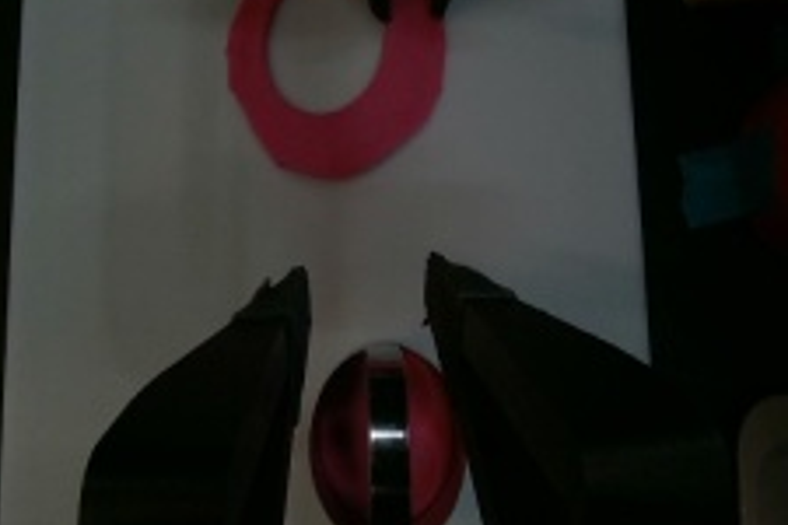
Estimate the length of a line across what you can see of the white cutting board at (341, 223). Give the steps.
True size ≈ 25.1 cm
Edges: (16, 220), (640, 227)
Size in pixels = √((640 − 16)² + (227 − 220)²) = 624 px
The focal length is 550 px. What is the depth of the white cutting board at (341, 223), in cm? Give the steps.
Distance from the camera = focal length × true size ÷ size in pixels = 550 × 25.1 ÷ 624 = 22.1 cm
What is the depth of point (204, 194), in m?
0.222
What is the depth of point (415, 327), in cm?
21.2
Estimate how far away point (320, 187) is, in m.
0.220
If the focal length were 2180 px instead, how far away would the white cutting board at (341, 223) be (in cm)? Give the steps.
Distance from the camera = focal length × true size ÷ size in pixels = 2180 × 25.1 ÷ 624 = 87.7 cm
